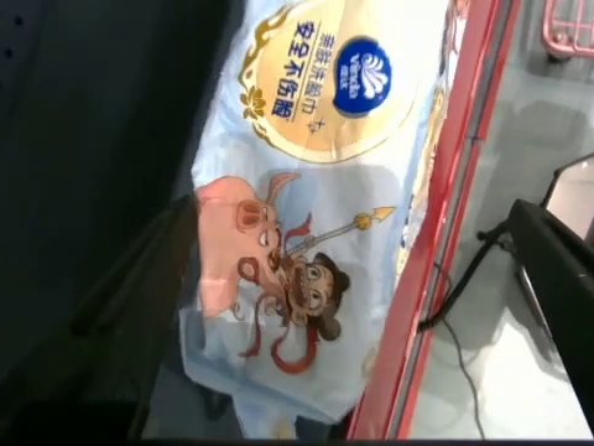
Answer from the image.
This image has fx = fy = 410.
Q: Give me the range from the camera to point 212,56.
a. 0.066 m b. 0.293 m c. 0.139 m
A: b.
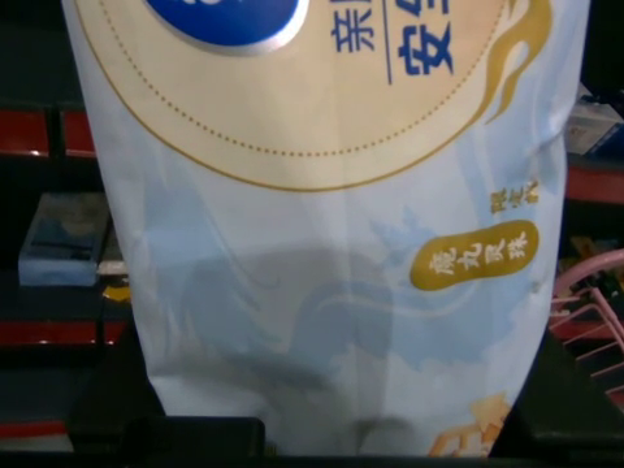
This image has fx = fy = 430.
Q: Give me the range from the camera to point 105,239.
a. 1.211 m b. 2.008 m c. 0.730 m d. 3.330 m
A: c.
